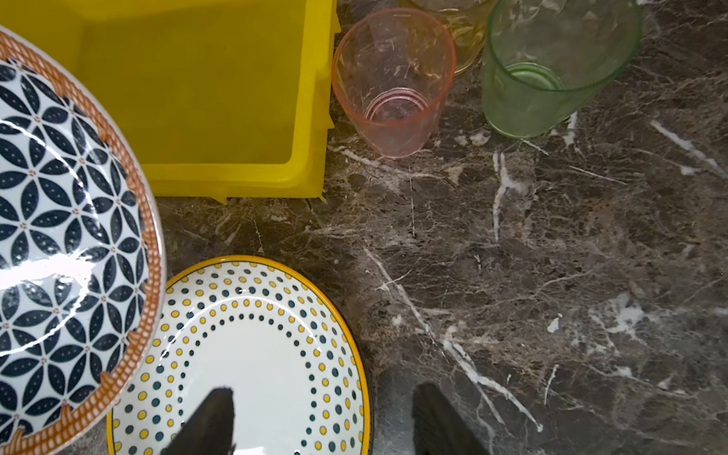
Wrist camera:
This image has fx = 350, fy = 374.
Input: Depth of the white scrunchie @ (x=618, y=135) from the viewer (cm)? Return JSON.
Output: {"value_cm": null}
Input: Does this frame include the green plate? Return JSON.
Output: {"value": false}
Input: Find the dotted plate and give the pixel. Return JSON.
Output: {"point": [256, 355]}
